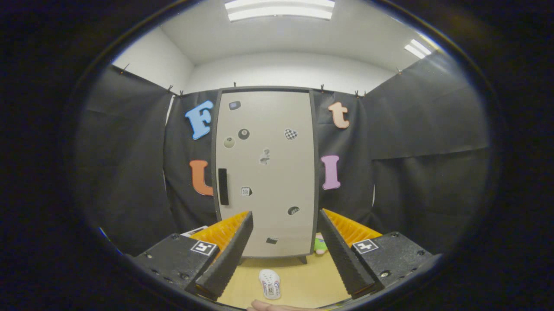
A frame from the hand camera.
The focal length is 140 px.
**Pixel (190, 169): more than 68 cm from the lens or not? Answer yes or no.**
Yes.

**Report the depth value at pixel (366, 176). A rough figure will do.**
106 cm.

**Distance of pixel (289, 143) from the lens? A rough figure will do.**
47 cm.

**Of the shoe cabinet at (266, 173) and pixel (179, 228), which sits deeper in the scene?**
Pixel (179, 228).

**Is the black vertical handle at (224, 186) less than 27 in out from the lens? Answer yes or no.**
Yes.

